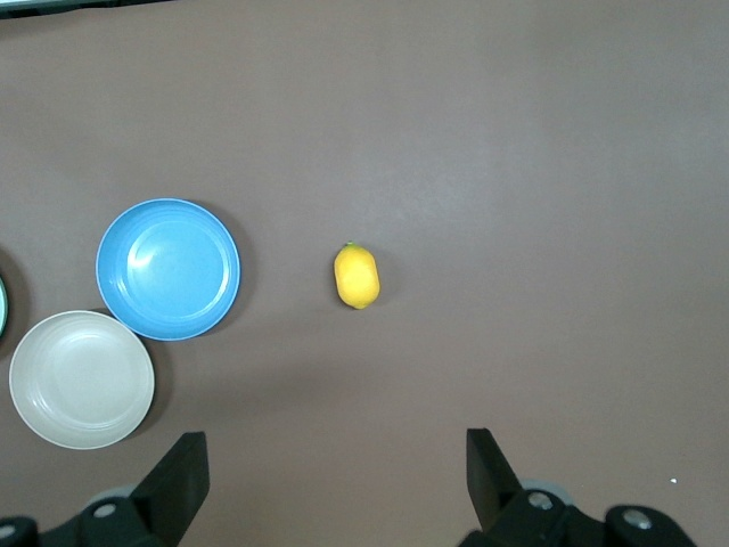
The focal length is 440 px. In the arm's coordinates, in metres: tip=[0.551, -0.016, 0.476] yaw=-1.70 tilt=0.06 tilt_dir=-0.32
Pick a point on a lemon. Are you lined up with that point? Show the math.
Lemon: at (355, 268)
Going straight down, the gripper lands at: (352, 302)
Gap right in the image ≈ 0.006 m
Gap up in the image ≈ 0.046 m
Image right, in the arm's axes = (cos(yaw), sin(yaw)) = (cos(-1.70), sin(-1.70)) = (-0.129, -0.992)
Image up, in the arm's axes = (-sin(yaw), cos(yaw)) = (0.992, -0.129)
Move = gap right * image right + gap up * image up = 0.006 * (-0.129, -0.992) + 0.046 * (0.992, -0.129) = (0.045, -0.012) m
New position = tip + move = (0.551, -0.016) + (0.045, -0.012) = (0.596, -0.028) m
Distance to move = sqrt(0.045^2 + (-0.012)^2) = 0.047 m
Lined up (within 0.02 m)? 0.047 >= 0.02, so no
